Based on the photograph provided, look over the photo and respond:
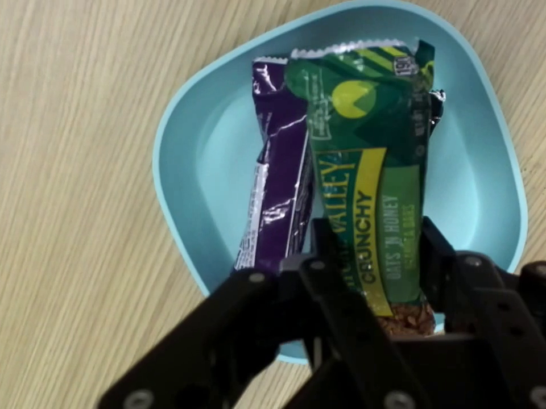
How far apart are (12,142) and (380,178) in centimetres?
24.3

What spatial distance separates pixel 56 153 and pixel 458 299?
0.251 meters

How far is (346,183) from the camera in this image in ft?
0.458

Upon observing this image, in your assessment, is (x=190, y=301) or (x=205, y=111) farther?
(x=190, y=301)

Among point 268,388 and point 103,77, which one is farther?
point 268,388

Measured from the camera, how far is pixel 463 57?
0.659ft

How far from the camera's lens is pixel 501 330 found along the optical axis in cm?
8.5

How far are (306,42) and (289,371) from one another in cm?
21.4

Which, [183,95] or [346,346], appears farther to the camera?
[183,95]

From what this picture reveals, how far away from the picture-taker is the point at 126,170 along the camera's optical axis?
0.875 feet

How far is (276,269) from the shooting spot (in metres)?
0.233

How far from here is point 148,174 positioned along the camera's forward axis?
265 millimetres

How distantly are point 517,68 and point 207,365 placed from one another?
0.228 meters

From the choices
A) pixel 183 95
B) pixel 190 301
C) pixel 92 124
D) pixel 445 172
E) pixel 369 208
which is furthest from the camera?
pixel 190 301

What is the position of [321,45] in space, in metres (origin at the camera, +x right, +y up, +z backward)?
(0.026, 0.087, -0.224)

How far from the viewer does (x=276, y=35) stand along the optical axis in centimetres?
20.5

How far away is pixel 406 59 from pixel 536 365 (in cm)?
8.7

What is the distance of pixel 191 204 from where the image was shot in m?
0.254

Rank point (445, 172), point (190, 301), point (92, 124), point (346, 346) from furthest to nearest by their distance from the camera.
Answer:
1. point (190, 301)
2. point (92, 124)
3. point (445, 172)
4. point (346, 346)

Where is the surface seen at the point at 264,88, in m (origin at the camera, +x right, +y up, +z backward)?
(-0.005, 0.062, -0.223)

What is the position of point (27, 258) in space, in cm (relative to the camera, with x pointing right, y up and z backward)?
(-16.6, -3.6, -29.2)

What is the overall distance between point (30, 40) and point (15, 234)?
0.126 meters

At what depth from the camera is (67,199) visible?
0.908ft
